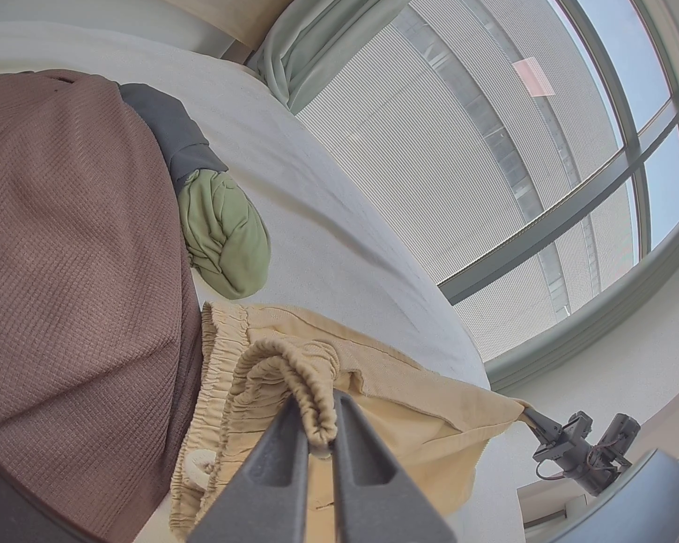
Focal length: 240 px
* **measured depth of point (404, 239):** 134.1 cm
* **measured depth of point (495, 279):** 130.7 cm
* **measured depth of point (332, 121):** 102.0 cm
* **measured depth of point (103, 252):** 9.5 cm
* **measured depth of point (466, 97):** 91.8 cm
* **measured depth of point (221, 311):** 15.9 cm
